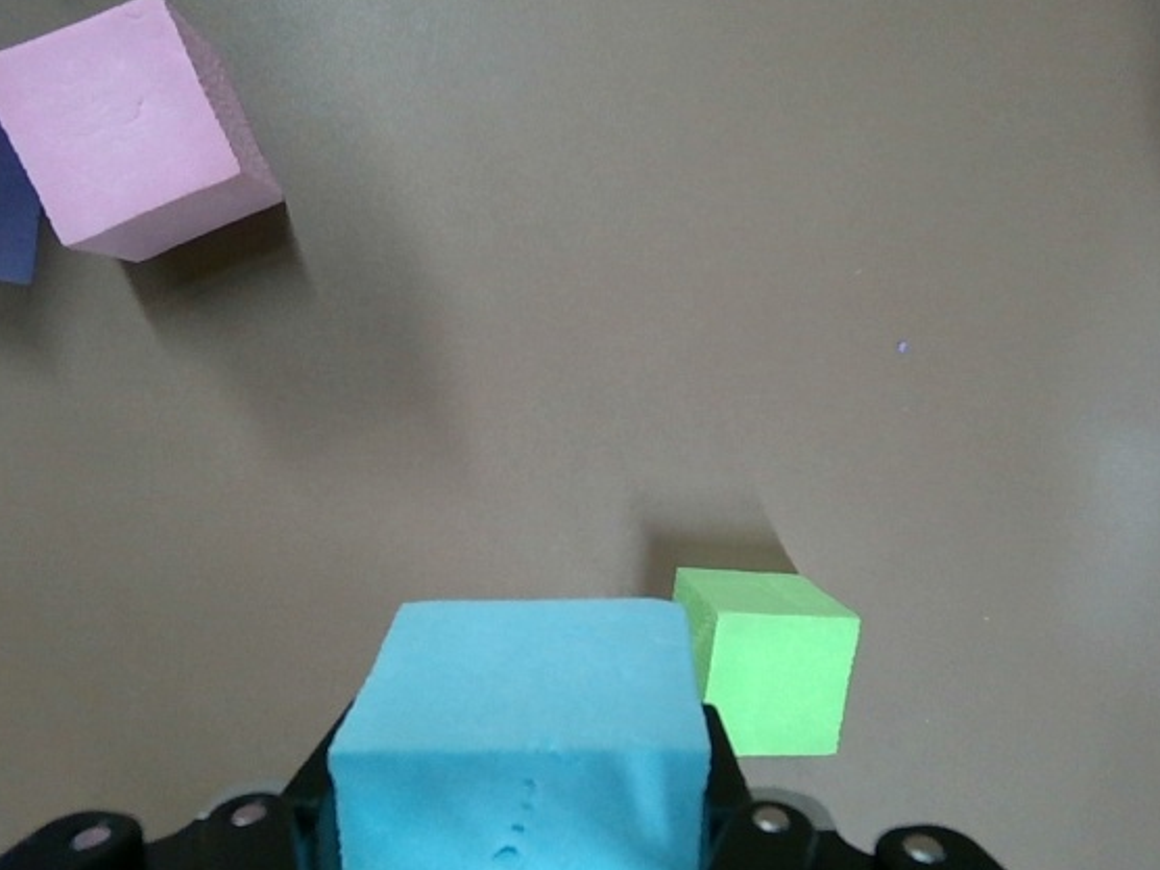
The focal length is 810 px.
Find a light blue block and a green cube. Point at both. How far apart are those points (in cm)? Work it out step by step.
Light blue block: pixel (520, 754), depth ≈ 12.0 cm
Green cube: pixel (775, 639), depth ≈ 31.5 cm
Gap in the image plane ≈ 8.8 cm
Depth gap = 31.5 - 12.0 = 19.5 cm
Straight-line distance = √(gap in the image plane² + depth gap²) = √(8.8² + 19.5²) = 21.4 cm
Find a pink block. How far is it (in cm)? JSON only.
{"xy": [115, 107], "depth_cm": 25.7}
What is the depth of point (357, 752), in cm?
12.1
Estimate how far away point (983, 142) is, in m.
0.360
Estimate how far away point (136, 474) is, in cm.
33.0
